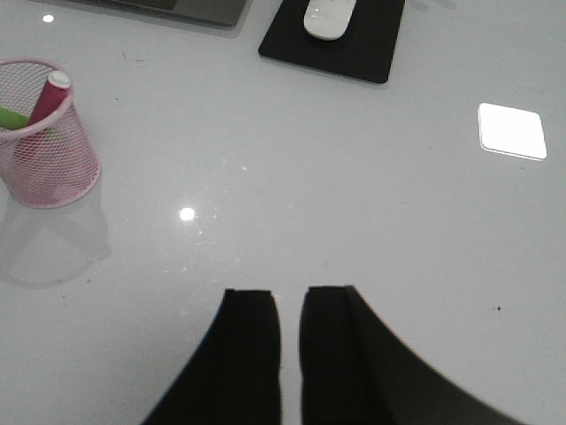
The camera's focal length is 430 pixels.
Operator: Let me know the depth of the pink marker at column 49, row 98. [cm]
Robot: 33.0
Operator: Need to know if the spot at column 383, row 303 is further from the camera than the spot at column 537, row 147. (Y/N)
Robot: N
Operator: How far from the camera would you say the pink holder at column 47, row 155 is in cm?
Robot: 35.0
